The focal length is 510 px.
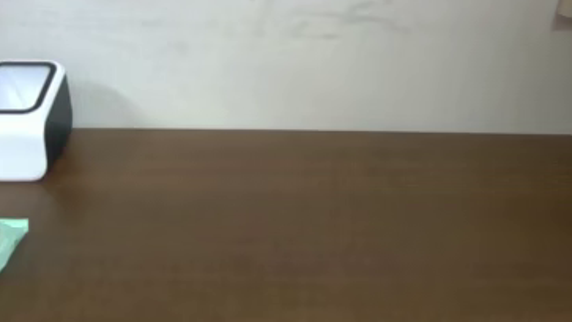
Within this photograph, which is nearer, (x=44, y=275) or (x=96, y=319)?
(x=96, y=319)

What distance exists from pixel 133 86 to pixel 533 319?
478mm

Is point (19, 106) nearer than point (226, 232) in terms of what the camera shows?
No

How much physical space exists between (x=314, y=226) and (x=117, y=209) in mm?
181

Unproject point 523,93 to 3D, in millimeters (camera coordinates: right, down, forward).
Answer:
(288, -80, 636)

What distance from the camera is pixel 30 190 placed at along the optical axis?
48.5 cm

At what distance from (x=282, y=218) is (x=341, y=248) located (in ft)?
0.209

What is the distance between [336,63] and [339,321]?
1.133ft

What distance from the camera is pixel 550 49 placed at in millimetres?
613

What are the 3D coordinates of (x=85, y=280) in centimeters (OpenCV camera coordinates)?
(-14.9, 8.9, 37.0)

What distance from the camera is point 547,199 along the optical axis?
51.1cm

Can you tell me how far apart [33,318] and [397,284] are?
0.259m

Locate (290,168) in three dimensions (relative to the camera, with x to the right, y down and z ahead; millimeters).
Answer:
(4, 8, 548)

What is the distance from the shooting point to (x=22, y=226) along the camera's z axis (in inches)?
15.11

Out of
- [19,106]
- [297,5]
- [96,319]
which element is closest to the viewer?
[96,319]

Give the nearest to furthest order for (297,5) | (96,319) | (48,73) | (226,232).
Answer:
(96,319) → (226,232) → (48,73) → (297,5)

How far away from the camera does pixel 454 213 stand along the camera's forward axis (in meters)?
0.478

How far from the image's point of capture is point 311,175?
1.755ft

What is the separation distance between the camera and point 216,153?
0.574 meters

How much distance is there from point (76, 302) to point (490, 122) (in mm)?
525

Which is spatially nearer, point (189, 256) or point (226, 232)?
point (189, 256)

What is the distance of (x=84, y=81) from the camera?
0.602 meters

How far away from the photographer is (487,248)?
430mm
